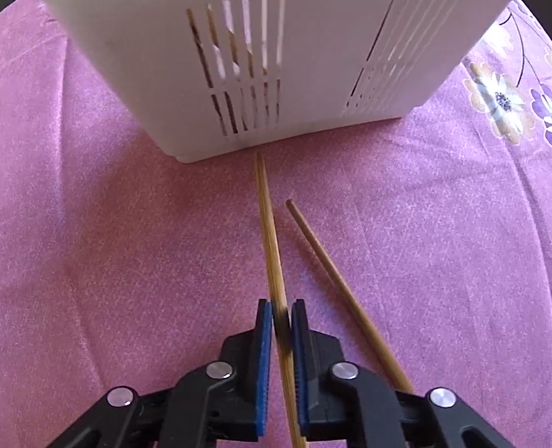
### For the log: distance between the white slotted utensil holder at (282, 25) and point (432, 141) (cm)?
Around 12.0 centimetres, point to point.

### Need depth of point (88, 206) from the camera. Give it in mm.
Somewhere near 147 millimetres.

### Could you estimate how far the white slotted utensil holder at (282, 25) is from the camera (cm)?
7.1 centimetres.

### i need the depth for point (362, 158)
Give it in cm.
Roughly 15.3 centimetres from the viewpoint.

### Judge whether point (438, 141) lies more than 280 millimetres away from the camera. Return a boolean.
false

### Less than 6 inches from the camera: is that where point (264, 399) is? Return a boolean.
true

